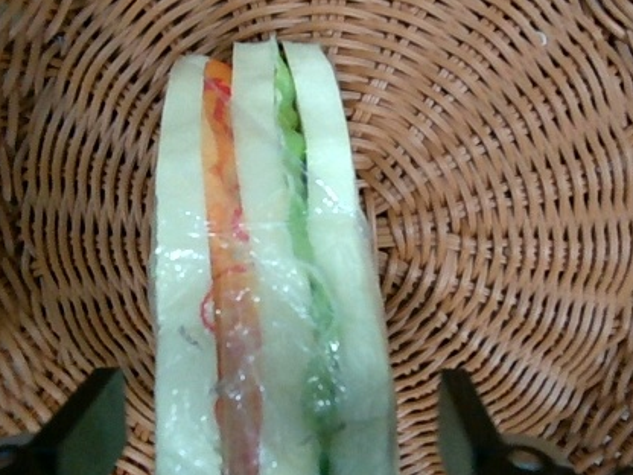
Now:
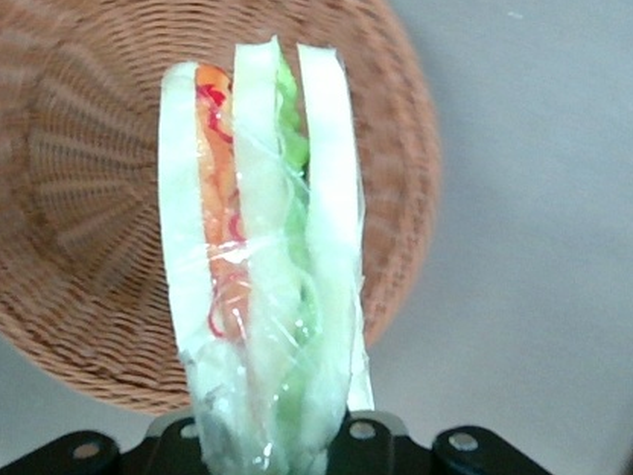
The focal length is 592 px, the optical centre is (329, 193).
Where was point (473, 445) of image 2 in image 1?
on the gripper
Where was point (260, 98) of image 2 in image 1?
moved
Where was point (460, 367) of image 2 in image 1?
out of view
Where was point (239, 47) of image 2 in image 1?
moved
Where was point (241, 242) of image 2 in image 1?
moved
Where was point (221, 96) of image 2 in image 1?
moved
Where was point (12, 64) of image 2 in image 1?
out of view
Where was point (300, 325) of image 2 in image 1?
moved
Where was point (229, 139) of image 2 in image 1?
moved
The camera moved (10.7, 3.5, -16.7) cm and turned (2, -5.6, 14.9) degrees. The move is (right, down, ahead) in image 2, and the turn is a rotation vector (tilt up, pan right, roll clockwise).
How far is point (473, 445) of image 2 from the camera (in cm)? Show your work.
In image 1: it moves with the camera, so can't triangulate
Estimated depth ≈ 10.8 cm
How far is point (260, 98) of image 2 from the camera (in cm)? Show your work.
In image 1: it moved, so can't triangulate
Estimated depth ≈ 15.5 cm
